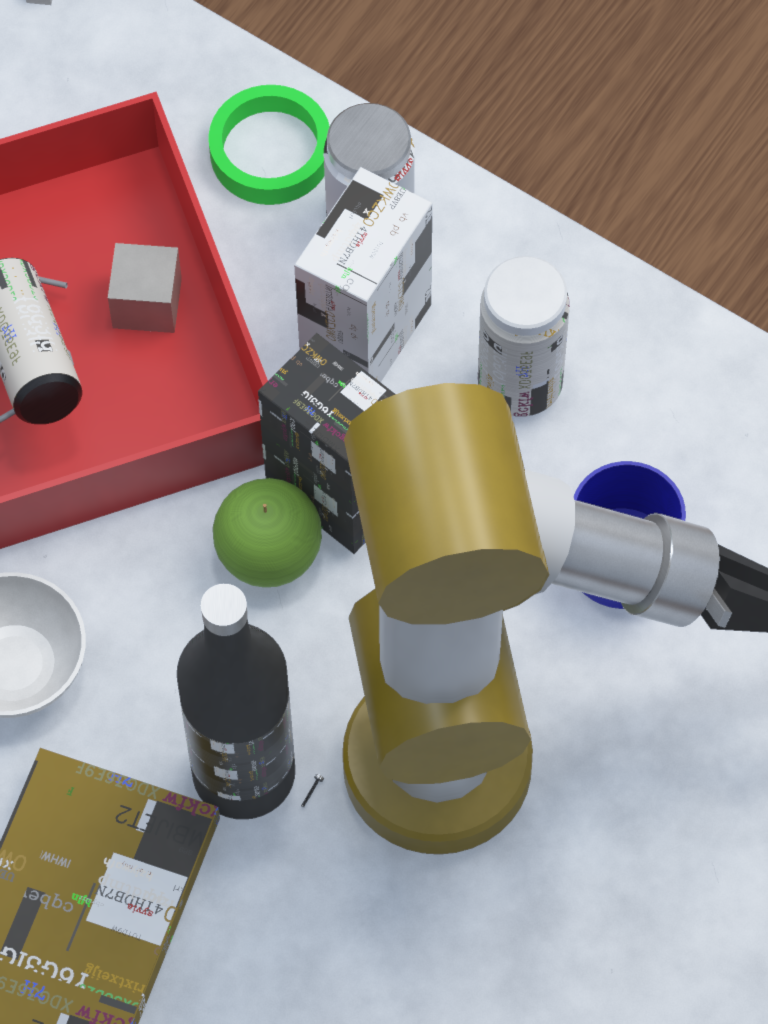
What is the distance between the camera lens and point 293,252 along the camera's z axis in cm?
273.2

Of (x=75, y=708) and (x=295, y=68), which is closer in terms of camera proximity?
(x=75, y=708)

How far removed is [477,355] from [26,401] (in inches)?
14.24

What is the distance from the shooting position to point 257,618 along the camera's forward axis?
102.27 inches

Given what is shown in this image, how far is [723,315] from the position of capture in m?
2.705

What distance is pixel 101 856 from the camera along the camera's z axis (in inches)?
98.11

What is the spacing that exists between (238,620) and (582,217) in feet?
4.571

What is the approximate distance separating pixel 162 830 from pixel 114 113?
22.85 inches

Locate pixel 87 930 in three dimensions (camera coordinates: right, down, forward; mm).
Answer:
(-211, 297, 2468)

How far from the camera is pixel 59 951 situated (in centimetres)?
246.2

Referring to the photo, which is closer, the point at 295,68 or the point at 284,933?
the point at 284,933

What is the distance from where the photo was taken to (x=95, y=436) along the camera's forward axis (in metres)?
2.661

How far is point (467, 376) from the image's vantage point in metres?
2.684

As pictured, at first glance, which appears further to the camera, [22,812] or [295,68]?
[295,68]

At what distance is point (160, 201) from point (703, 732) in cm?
61.2

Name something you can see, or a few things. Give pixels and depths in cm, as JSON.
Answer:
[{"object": "box", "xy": [367, 273], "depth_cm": 254.3}, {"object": "can", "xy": [33, 349], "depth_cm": 257.4}]

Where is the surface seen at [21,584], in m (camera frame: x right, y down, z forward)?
(-0.269, 0.054, 2.576)

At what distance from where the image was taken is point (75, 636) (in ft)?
8.417
